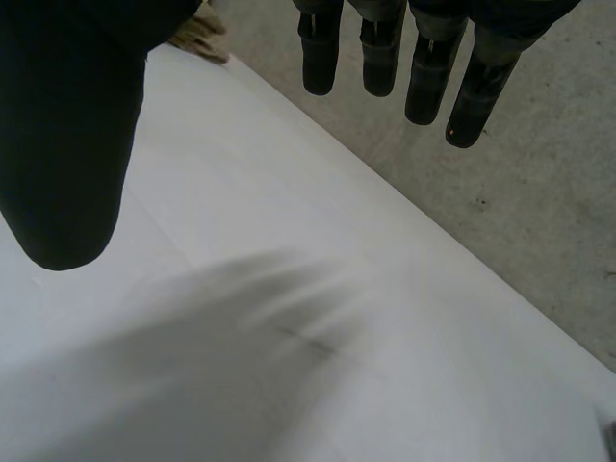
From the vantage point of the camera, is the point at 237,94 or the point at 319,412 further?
the point at 237,94

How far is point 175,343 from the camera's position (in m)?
0.175

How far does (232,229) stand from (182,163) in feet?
0.267

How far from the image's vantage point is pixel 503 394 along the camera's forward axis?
1.006 ft

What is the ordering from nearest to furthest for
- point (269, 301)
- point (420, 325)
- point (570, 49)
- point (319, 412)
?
1. point (319, 412)
2. point (269, 301)
3. point (420, 325)
4. point (570, 49)

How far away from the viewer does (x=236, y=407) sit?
166 mm

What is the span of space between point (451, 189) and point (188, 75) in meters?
0.462

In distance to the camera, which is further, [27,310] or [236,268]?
[236,268]

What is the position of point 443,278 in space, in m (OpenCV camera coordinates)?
(0.163, 0.060, 0.447)

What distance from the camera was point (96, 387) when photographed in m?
0.141

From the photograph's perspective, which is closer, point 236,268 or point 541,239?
point 236,268

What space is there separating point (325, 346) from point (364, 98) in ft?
1.978

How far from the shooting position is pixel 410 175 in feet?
2.283

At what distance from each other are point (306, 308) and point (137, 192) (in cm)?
13.5

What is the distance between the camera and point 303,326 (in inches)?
9.24

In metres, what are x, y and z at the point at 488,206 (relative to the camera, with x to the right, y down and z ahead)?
(0.306, -0.036, 0.630)

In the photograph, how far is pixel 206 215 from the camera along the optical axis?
0.273 meters

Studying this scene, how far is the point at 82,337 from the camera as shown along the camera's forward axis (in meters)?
0.153

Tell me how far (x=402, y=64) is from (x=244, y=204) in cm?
51.1

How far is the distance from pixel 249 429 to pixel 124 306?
0.261ft

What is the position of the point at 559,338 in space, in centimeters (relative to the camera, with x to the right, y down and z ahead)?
(36.5, 15.8, 53.7)

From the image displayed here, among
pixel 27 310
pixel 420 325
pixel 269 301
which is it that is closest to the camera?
pixel 27 310

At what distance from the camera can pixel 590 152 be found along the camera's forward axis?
54.9 centimetres
